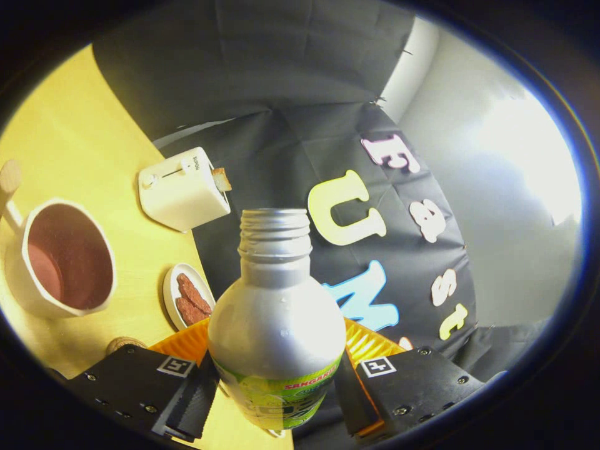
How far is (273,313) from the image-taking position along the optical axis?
70 mm

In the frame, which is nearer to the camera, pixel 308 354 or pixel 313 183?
pixel 308 354

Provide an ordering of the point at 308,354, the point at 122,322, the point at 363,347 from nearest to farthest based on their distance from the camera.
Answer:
the point at 308,354 < the point at 363,347 < the point at 122,322

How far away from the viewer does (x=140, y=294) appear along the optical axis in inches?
8.13

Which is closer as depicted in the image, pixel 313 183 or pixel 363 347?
pixel 363 347

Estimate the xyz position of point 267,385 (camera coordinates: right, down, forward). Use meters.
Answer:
(-0.011, 0.077, 0.060)

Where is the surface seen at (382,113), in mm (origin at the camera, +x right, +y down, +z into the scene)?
(603, -900, 1160)

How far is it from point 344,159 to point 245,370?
3.183 ft

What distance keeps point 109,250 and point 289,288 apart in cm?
12.2

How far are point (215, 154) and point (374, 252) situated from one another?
2.676 feet

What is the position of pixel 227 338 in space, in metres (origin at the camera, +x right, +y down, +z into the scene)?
(-0.028, 0.053, 0.067)

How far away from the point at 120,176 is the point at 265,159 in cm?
62.4

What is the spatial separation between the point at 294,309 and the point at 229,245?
64.4cm

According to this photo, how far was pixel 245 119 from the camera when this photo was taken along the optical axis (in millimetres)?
870

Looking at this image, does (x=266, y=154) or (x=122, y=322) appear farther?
(x=266, y=154)

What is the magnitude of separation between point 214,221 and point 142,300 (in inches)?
20.06

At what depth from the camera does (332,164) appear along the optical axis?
0.879 meters

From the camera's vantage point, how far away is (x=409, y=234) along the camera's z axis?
0.861 m

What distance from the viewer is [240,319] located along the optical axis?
0.070 m

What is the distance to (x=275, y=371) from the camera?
6.0cm

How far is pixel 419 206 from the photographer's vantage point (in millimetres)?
939

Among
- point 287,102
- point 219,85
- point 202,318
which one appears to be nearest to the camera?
point 202,318

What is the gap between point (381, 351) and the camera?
0.080 metres
